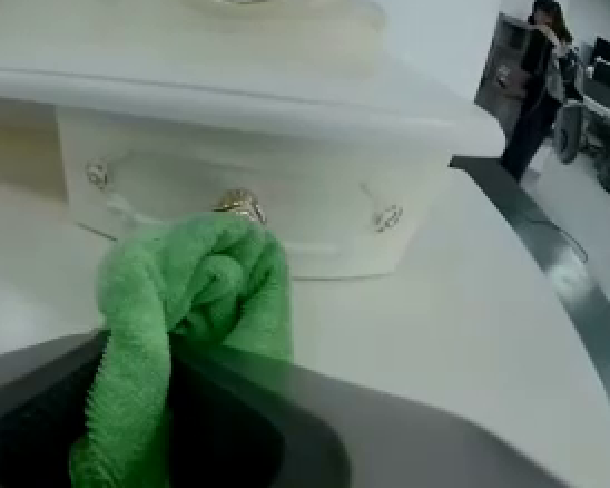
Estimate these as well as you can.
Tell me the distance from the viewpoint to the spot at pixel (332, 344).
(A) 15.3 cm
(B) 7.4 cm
A
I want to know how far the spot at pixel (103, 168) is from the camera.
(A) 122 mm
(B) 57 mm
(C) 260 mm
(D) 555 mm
A
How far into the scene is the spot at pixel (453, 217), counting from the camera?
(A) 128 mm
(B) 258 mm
B
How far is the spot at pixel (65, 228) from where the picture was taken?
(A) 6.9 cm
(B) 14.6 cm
B
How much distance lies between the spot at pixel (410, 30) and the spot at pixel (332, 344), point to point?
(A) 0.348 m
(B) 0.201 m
B
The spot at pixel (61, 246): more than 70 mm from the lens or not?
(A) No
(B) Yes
B
